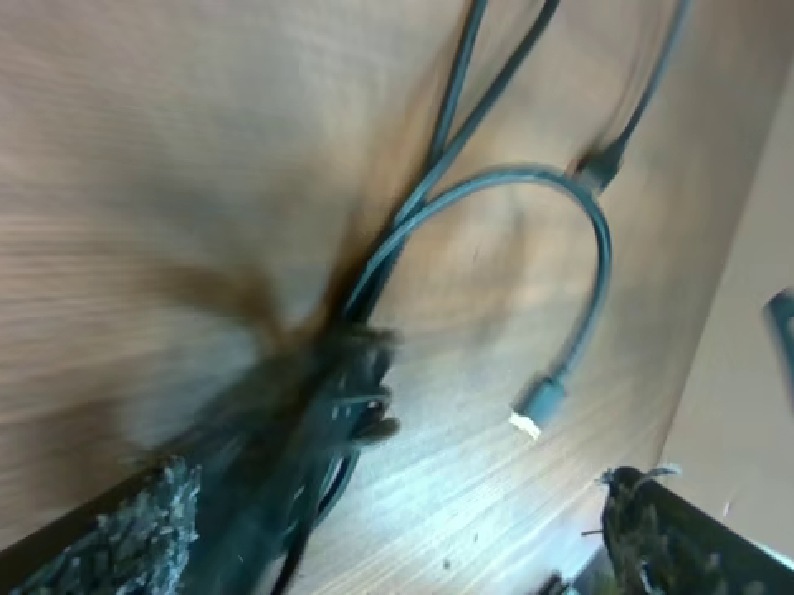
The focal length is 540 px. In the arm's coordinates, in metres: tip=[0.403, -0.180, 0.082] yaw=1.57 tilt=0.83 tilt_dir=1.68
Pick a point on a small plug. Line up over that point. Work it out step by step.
Small plug: pixel (535, 407)
Where the gripper would land: (160, 332)
Gap right in the picture ≈ 0.247 m
Gap up in the picture ≈ -0.143 m
Picture right, in the arm's axes = (cos(yaw), sin(yaw)) = (cos(1.57), sin(1.57)) = (0.001, 1.000)
Picture up, in the arm's axes = (-sin(yaw), cos(yaw)) = (-1.000, 0.001)
Move = gap right * picture right + gap up * picture up = 0.247 * (0.001, 1.000) + (-0.143) * (-1.000, 0.001) = (0.143, 0.247) m
New position = tip + move = (0.403, -0.180) + (0.143, 0.247) = (0.546, 0.067) m
Distance to move = sqrt(0.143^2 + 0.247^2) = 0.285 m
Lined up before the move (within 0.02 m)? 0.285 >= 0.02, so no
